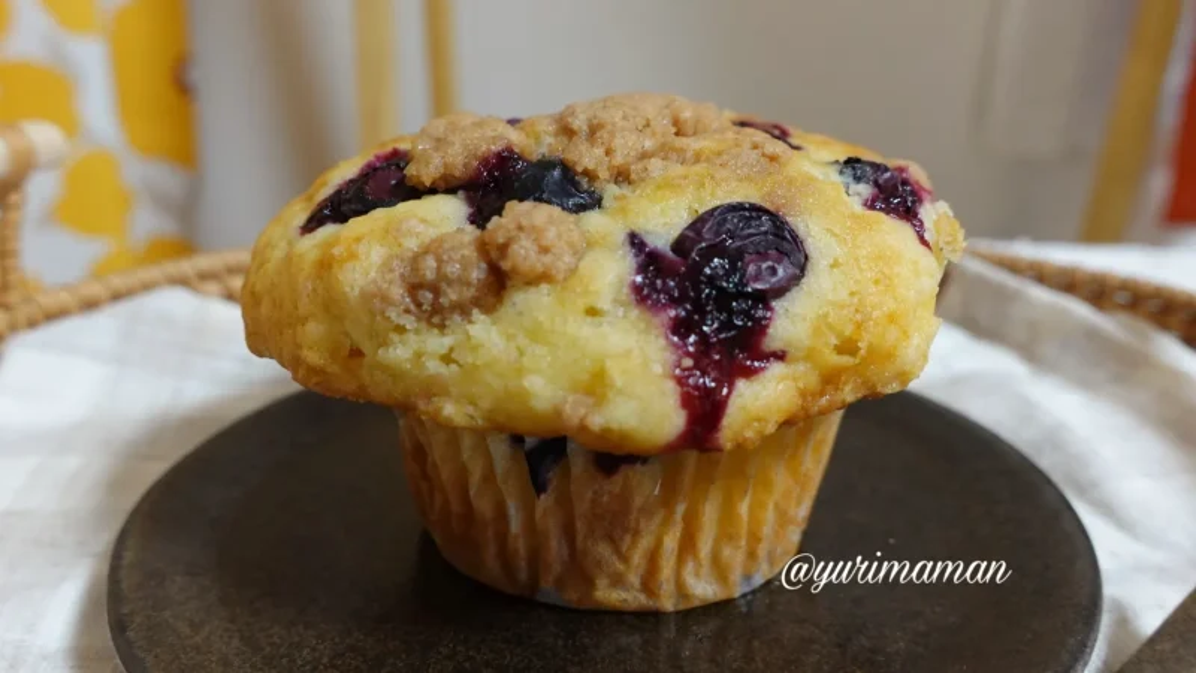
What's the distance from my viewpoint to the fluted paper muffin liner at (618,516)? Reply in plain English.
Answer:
The camera sees the fluted paper muffin liner at (618,516) at a depth of 20 cm.
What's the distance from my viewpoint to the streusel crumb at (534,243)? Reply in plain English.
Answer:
The camera sees the streusel crumb at (534,243) at a depth of 18 cm.
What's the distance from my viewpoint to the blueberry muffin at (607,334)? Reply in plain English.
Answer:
The camera sees the blueberry muffin at (607,334) at a depth of 18 cm.
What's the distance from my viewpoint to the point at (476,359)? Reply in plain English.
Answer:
The camera sees the point at (476,359) at a depth of 18 cm.
